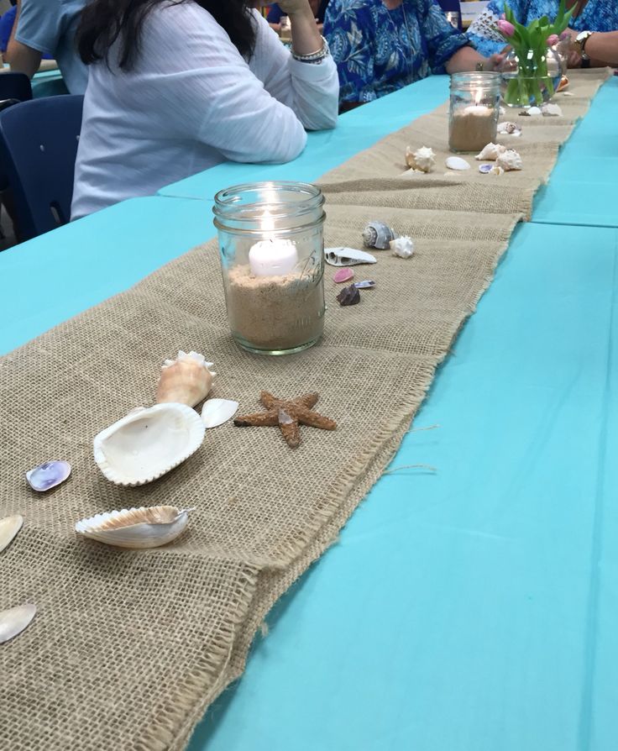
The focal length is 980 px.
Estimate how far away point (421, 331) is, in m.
0.733
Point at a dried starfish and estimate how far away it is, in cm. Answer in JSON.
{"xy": [287, 416], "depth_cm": 63.2}
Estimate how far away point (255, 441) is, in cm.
62.7
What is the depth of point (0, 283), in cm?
86.6
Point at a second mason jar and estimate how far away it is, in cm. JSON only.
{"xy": [272, 264], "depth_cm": 70.8}
